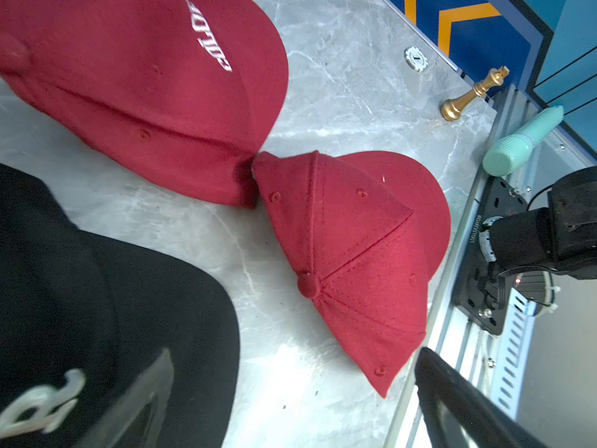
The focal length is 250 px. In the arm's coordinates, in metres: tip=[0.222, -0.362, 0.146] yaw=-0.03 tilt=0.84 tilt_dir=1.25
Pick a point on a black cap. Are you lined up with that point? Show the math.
Black cap: at (81, 310)
Where the gripper would land if lowered straight down: (249, 332)
Offset right in the picture ≈ -0.113 m
Offset up in the picture ≈ 0.018 m
Picture right, in the arm's axes = (cos(yaw), sin(yaw)) = (cos(-0.03), sin(-0.03)) = (1.000, -0.030)
Picture up, in the arm's axes = (-sin(yaw), cos(yaw)) = (0.030, 1.000)
Move = offset right * picture right + offset up * picture up = -0.113 * (1.000, -0.030) + 0.018 * (0.030, 1.000) = (-0.112, 0.021) m
New position = tip + move = (0.222, -0.362) + (-0.112, 0.021) = (0.110, -0.341) m
Distance to move = sqrt((-0.112)^2 + 0.021^2) = 0.114 m
Lined up (within 0.02 m)? 0.114 >= 0.02, so no
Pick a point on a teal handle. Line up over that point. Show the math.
Teal handle: at (519, 139)
Where the gripper would land if lowered straight down: (249, 332)
Offset right in the picture ≈ 0.350 m
Offset up in the picture ≈ 0.225 m
Picture right, in the arm's axes = (cos(yaw), sin(yaw)) = (cos(-0.03), sin(-0.03)) = (1.000, -0.030)
Picture up, in the arm's axes = (-sin(yaw), cos(yaw)) = (0.030, 1.000)
Move = offset right * picture right + offset up * picture up = 0.350 * (1.000, -0.030) + 0.225 * (0.030, 1.000) = (0.357, 0.214) m
New position = tip + move = (0.222, -0.362) + (0.357, 0.214) = (0.579, -0.148) m
Distance to move = sqrt(0.357^2 + 0.214^2) = 0.416 m
Lined up before moving (within 0.02 m)? 0.416 >= 0.02, so no
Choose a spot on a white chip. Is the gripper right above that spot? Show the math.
White chip: at (415, 58)
Where the gripper would land if lowered straight down: (249, 332)
Offset right in the picture ≈ 0.227 m
Offset up in the picture ≈ 0.353 m
Picture right, in the arm's axes = (cos(yaw), sin(yaw)) = (cos(-0.03), sin(-0.03)) = (1.000, -0.030)
Picture up, in the arm's axes = (-sin(yaw), cos(yaw)) = (0.030, 1.000)
Move = offset right * picture right + offset up * picture up = 0.227 * (1.000, -0.030) + 0.353 * (0.030, 1.000) = (0.238, 0.346) m
New position = tip + move = (0.222, -0.362) + (0.238, 0.346) = (0.460, -0.016) m
Distance to move = sqrt(0.238^2 + 0.346^2) = 0.420 m
Lined up (within 0.02 m)? 0.420 >= 0.02, so no
